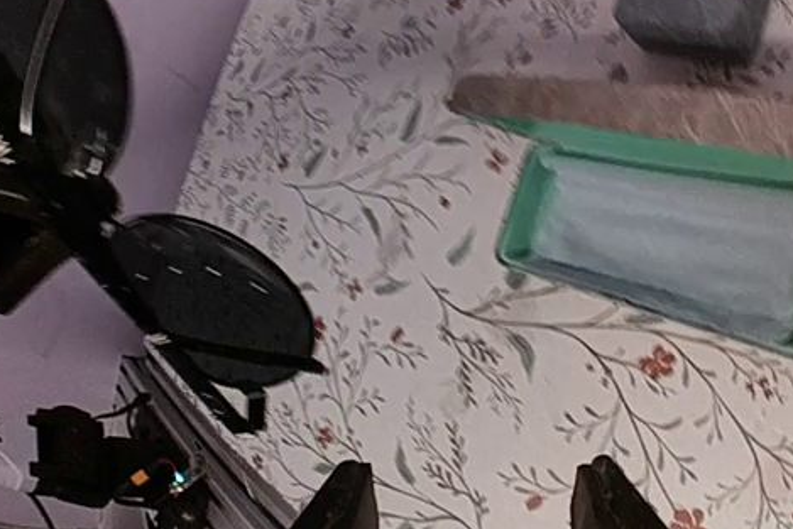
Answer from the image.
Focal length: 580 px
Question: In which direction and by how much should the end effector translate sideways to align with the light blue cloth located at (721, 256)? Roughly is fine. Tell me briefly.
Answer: Around 4 inches right.

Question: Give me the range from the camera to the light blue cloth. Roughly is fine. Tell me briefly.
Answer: Around 9 inches.

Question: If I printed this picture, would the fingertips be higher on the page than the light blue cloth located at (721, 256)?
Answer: No.

